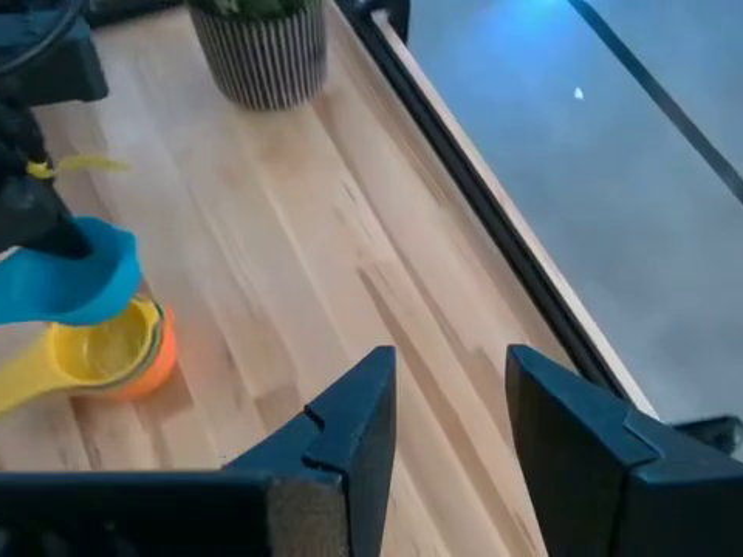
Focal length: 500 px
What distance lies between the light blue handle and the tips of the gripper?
30.7 cm
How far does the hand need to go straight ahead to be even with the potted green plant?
41.0 cm
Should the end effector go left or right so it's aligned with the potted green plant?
Left
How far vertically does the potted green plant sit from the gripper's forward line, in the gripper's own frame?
10.5 cm up
